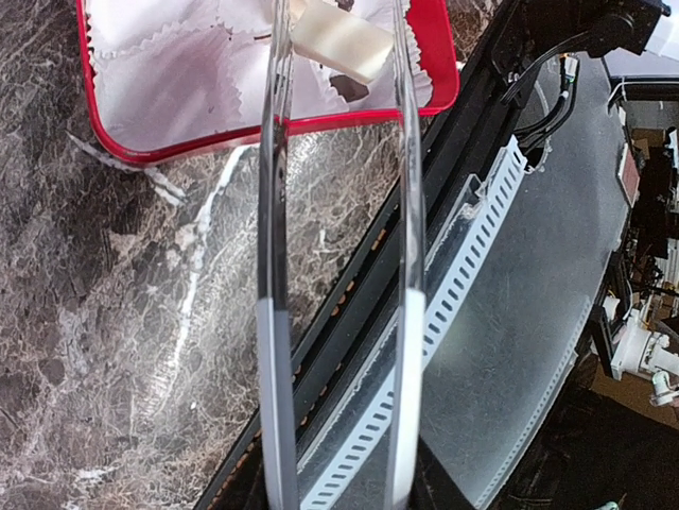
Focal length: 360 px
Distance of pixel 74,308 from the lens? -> 15.6 cm.
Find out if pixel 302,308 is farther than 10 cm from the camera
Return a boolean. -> True
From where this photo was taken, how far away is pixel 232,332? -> 20.6 cm.
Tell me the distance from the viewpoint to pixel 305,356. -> 23.9 cm.
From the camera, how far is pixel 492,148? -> 29.5 cm.
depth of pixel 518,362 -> 39.5 cm.
